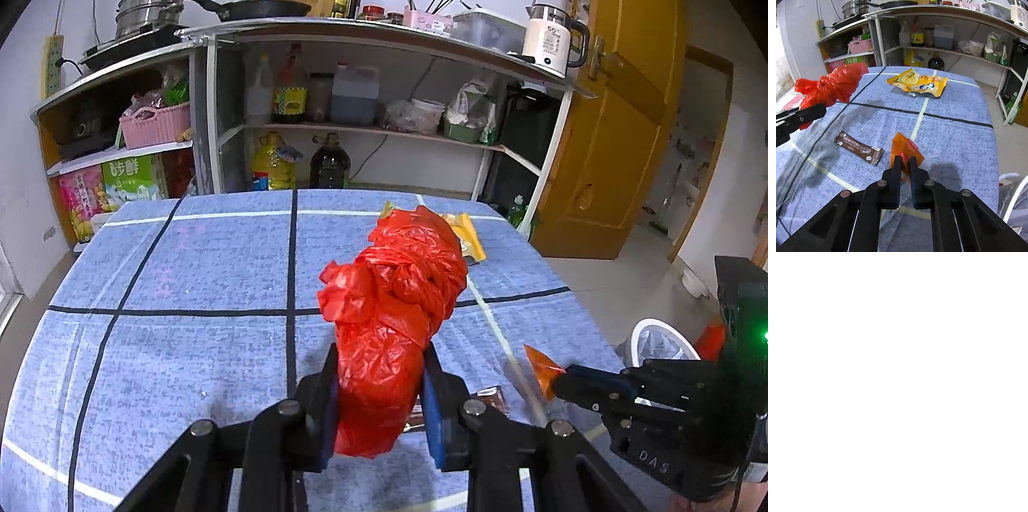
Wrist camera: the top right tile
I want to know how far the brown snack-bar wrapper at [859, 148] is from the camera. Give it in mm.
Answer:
It's roughly 165mm from the lens.
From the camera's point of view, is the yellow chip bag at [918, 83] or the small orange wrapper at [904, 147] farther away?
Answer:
The yellow chip bag.
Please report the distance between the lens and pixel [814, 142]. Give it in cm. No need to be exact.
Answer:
Maybe 19cm.
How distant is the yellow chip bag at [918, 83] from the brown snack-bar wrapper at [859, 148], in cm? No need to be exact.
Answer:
Around 20cm.
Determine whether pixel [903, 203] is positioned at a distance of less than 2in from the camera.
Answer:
No
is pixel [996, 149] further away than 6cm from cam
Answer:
Yes
